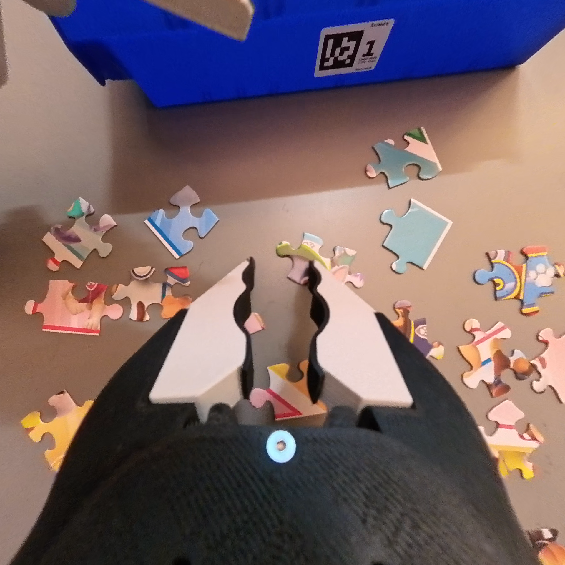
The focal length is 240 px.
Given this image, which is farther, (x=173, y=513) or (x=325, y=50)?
(x=325, y=50)

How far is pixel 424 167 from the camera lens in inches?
6.53

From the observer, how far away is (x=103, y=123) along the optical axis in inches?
6.66

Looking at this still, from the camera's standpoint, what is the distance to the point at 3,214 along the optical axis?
0.535ft

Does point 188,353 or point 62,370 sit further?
point 62,370

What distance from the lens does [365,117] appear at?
6.68 inches

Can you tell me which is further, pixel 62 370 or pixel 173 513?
pixel 62 370

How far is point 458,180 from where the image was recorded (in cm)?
16.6

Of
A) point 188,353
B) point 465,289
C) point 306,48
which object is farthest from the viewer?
point 465,289

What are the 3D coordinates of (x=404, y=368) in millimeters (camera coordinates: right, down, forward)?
(36, 26, 71)

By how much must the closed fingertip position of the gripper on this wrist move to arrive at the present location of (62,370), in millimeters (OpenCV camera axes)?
(-144, 72, 2)

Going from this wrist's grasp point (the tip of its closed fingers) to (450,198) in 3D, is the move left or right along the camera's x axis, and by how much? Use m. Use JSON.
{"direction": "right", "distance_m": 0.117}

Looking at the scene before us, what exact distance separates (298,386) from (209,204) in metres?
0.136

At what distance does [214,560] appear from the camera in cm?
3.7

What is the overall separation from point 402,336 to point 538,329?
14.9 centimetres

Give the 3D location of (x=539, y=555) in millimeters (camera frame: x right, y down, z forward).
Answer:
(157, 166, 145)

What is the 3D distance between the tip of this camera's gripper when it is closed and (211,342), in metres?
0.085

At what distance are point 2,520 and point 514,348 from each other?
34.2 cm

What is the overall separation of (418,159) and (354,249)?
78mm

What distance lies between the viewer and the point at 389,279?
160mm

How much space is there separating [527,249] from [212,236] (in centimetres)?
21.5

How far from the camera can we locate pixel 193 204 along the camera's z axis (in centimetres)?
16.4

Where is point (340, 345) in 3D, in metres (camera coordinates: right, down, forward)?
(0.019, 0.021, 0.078)

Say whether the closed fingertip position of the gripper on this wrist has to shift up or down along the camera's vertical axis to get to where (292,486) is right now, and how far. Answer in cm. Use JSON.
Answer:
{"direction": "down", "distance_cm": 5.3}

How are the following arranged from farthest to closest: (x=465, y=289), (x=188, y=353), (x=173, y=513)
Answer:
(x=465, y=289), (x=188, y=353), (x=173, y=513)

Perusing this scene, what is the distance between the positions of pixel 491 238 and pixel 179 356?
0.668ft

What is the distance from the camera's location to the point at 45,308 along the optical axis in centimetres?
15.8
